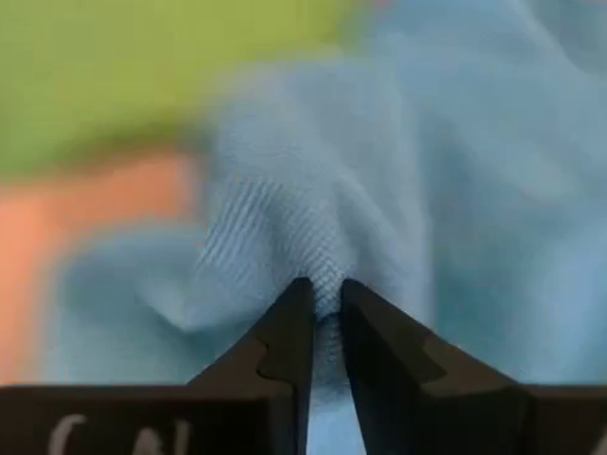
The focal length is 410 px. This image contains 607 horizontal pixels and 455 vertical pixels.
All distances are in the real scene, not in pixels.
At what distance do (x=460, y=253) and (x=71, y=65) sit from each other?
0.179m

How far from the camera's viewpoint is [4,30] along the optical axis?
6.94 inches

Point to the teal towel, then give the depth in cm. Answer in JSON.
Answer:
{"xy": [319, 268], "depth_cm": 10.7}

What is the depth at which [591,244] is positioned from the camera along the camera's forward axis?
152mm

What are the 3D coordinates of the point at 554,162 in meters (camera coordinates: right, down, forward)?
(0.096, -0.025, 0.158)

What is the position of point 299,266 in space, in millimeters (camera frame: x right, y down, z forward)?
(-1, 10, 110)

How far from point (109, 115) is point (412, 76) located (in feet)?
0.417

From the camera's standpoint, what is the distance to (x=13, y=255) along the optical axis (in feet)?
0.566

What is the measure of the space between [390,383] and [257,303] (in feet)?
0.188

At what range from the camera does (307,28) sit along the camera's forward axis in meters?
0.176

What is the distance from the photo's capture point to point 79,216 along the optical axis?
0.173 metres

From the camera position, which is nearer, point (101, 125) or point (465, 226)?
point (465, 226)

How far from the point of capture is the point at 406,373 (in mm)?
63

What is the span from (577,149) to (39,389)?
18.7 centimetres

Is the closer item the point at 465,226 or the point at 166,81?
the point at 465,226

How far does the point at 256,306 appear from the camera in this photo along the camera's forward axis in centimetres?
12.2

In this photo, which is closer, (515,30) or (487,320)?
(487,320)

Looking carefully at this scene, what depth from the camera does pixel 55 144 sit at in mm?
175
